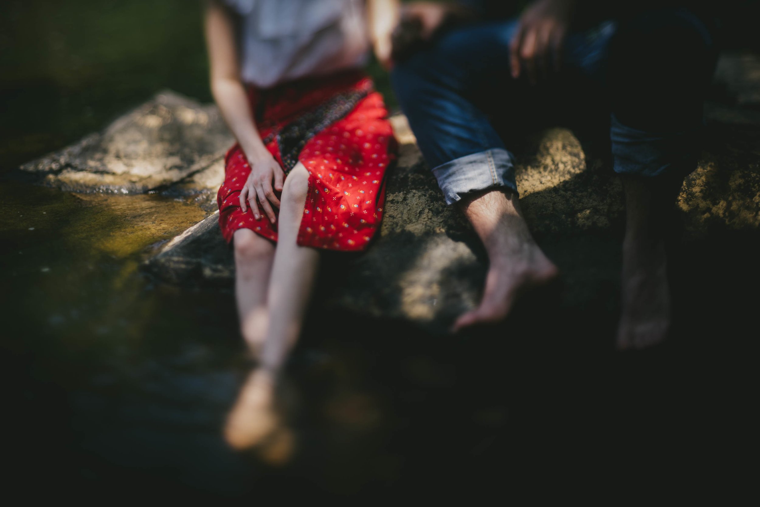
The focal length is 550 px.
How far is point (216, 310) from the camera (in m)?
1.059
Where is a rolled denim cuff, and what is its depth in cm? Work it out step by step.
Position in the image: (476, 174)
Endpoints: (438, 182), (514, 165)
Size in pixels = √((514 − 438)² + (182 − 165)²) = 78 px
Actual size ≈ 15.2 cm
Depth = focal length × actual size / size in pixels = 550 × 15.2 / 78 = 107.2 cm
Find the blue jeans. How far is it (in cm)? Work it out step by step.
Position in the image: (599, 55)
Endpoints: (406, 114), (709, 77)
Size in pixels = √((709 − 406)² + (114 − 77)²) = 305 px
Actual size ≈ 58.8 cm
Depth = focal length × actual size / size in pixels = 550 × 58.8 / 305 = 106.0 cm
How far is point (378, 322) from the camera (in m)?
1.024
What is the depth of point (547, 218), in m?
1.142
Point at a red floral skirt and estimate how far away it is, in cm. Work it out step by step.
Position in the image: (327, 154)
Endpoints: (275, 241), (354, 72)
Size in pixels = √((354 − 275)² + (241 − 72)²) = 187 px
Actual size ≈ 40.5 cm
Depth = focal length × actual size / size in pixels = 550 × 40.5 / 187 = 119.1 cm
